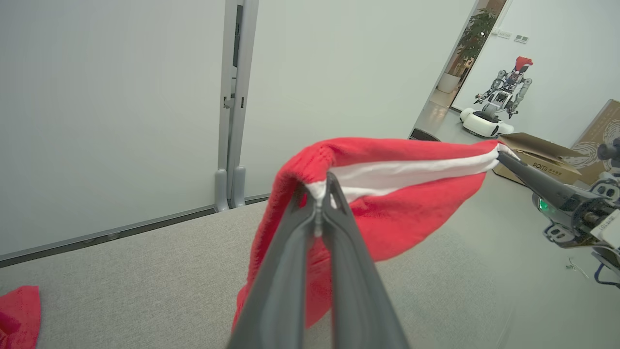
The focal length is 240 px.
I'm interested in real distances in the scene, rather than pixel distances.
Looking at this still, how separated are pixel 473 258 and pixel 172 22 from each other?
3.064 ft

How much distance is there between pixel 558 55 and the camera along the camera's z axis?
9.202 feet

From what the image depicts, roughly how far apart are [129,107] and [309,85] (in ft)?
1.783

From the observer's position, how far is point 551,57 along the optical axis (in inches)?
113.20

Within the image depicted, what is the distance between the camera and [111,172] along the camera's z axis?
0.630 metres

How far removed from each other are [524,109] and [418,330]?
411.1 cm

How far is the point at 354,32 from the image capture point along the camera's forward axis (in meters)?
0.821

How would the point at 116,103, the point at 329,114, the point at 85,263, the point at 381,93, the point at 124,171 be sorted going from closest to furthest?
1. the point at 85,263
2. the point at 116,103
3. the point at 124,171
4. the point at 329,114
5. the point at 381,93

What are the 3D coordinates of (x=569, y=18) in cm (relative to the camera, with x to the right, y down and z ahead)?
(304.5, -172.2, 257.5)

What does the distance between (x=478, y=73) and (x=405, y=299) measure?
175.82 inches

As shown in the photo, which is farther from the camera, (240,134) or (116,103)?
(240,134)

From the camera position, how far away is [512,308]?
0.495 meters

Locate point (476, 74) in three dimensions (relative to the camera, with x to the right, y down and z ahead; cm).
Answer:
(266.5, -145.2, 373.8)

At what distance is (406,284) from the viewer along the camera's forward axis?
0.461 metres

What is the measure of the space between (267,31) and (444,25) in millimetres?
822

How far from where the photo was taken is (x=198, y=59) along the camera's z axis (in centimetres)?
60.8

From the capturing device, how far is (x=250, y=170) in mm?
914

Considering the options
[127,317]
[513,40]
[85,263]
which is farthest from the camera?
[513,40]

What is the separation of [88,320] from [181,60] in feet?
1.827

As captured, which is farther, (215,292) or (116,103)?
(116,103)

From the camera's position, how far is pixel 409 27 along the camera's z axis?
93.4 centimetres

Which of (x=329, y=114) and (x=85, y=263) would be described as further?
(x=329, y=114)

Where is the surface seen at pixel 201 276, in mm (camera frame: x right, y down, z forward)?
(-178, 182, 374)
